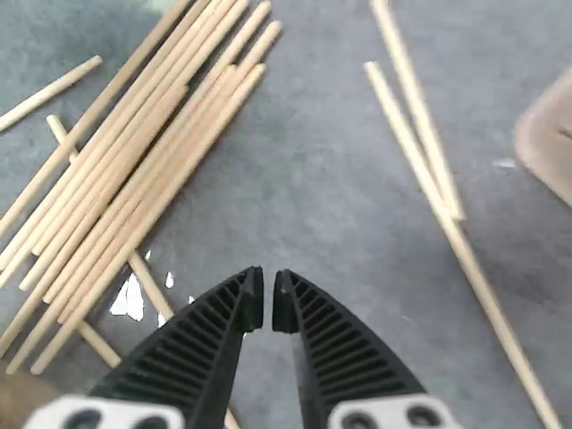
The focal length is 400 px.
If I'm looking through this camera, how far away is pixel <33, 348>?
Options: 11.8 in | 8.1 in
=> 8.1 in
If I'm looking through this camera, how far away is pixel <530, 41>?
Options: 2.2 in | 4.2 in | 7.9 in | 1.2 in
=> 7.9 in
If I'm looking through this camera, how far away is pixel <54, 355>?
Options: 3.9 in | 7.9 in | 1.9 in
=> 7.9 in
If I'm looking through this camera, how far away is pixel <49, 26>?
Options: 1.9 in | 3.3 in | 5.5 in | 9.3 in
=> 9.3 in
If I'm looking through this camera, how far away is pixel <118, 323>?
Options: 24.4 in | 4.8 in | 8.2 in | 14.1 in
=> 8.2 in
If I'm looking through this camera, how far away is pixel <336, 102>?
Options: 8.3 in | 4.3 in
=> 8.3 in
